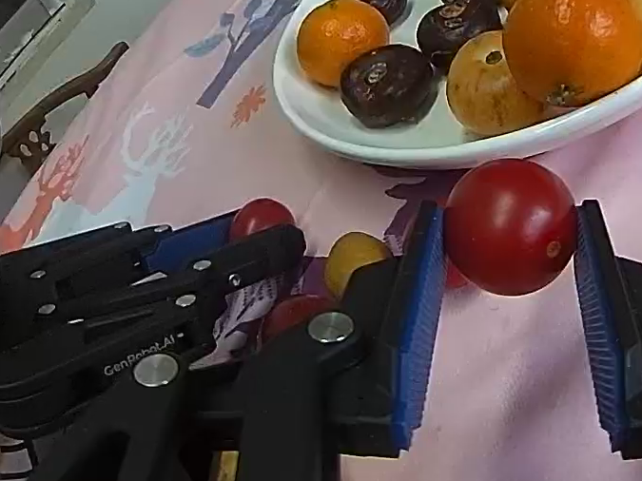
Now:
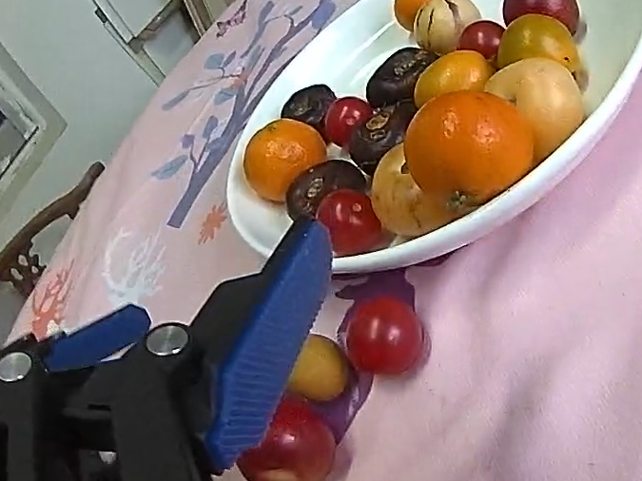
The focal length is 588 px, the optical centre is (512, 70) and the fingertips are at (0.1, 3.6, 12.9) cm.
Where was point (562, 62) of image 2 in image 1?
out of view
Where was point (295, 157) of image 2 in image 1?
[358, 38]
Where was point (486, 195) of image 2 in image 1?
[591, 94]
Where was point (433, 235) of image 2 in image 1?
[519, 133]
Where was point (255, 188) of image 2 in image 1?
[306, 70]
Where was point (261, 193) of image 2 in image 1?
[312, 76]
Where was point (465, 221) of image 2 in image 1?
[561, 122]
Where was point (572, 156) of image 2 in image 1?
out of view
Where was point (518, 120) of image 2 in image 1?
[632, 18]
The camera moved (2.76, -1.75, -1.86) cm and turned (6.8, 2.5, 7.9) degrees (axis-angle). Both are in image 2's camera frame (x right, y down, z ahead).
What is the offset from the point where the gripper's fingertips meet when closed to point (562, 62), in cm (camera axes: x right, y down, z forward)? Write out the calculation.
Match in image 1: out of view, so can't triangulate
Estimated depth ≈ 25.6 cm
Right of the camera = (x − centre x) × depth ÷ focal length = (562 − 512) × 25.6 ÷ 588 = 2.2 cm
Down from the camera = (y − centre y) × depth ÷ focal length = (62 − 70) × 25.6 ÷ 588 = -0.3 cm
From the fingertips = (right, down, depth) − fingertips = (2.2, -0.3, 25.6) − (0.1, 3.6, 12.9) = (2.1, -3.9, 12.7) cm
If I closed now, would that point be between the fingertips? no
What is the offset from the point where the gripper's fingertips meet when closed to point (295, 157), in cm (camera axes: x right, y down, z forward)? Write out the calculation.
Match in image 1: (358, 38)
Lens distortion: too large to triangulate
Estimated depth ≈ 28.6 cm
Right of the camera ≈ -11.2 cm
Down from the camera ≈ 4.5 cm
From the fingertips = (right, down, depth) − fingertips = (-11.2, 4.5, 28.6) − (0.1, 3.6, 12.9) = (-11.3, 0.9, 15.7) cm
If I closed now, would that point be between the fingertips? no
